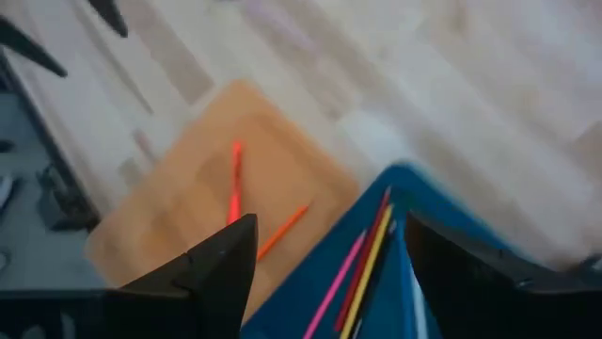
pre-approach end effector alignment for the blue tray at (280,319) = Left 34 mm, down 222 mm
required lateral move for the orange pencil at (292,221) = Left
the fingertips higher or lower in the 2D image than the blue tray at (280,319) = Higher
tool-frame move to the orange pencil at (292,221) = Left 21 mm, down 126 mm, forward 221 mm
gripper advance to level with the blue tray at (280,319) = 167 mm
